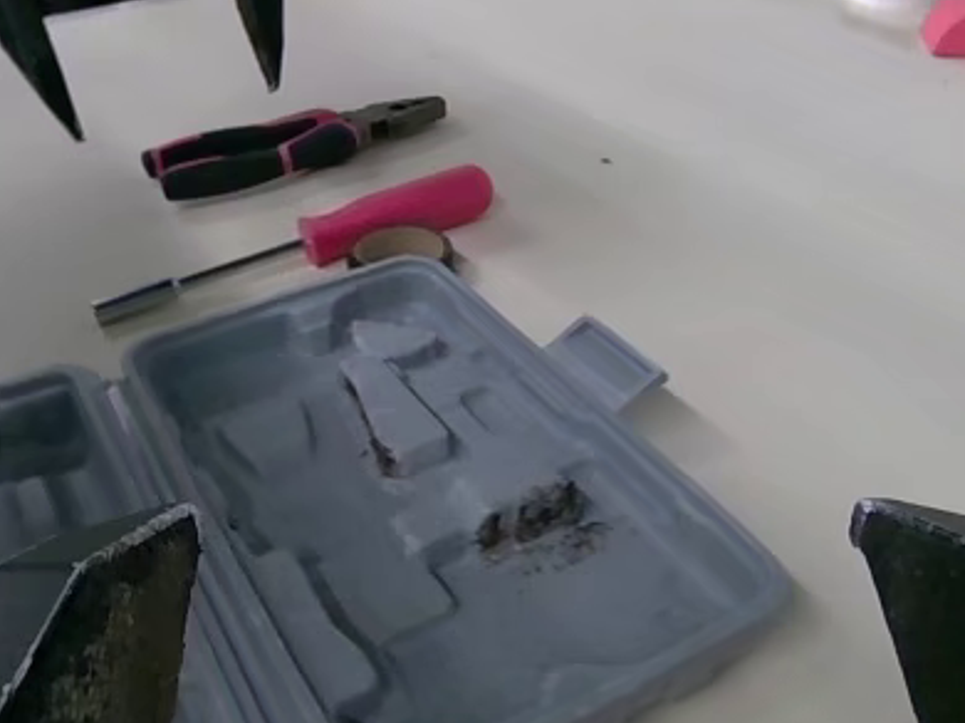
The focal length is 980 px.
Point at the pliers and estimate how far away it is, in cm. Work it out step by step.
Pixel: (228, 159)
Endpoints: (153, 177), (443, 112)
Size in the image = √((443 - 153)² + (177 - 112)²) = 297 px
Real size ≈ 14.7 cm
Distance = focal length × real size / size in the image = 980 × 14.7 / 297 = 48.5 cm
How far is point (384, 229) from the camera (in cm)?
39.7
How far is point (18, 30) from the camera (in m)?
0.34
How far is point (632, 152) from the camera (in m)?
0.45
